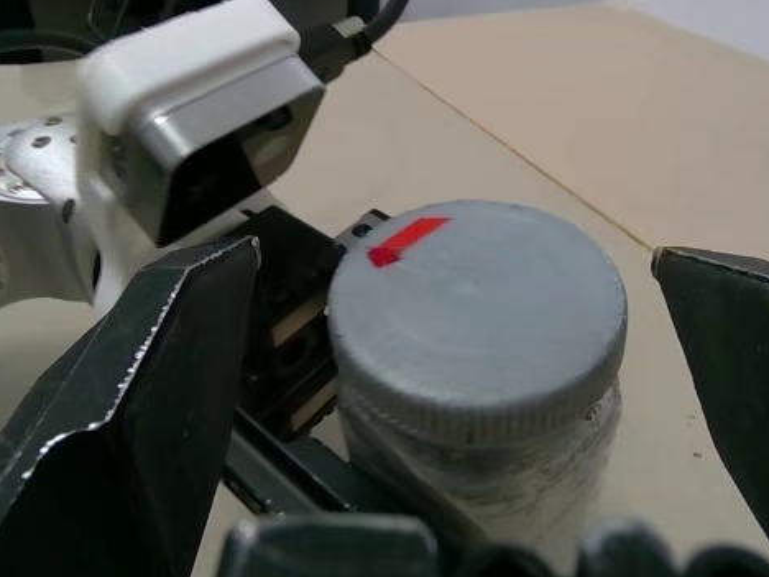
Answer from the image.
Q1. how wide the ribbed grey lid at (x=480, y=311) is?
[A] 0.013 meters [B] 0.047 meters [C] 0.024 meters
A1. B

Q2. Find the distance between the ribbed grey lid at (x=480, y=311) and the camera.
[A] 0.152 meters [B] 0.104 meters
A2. B

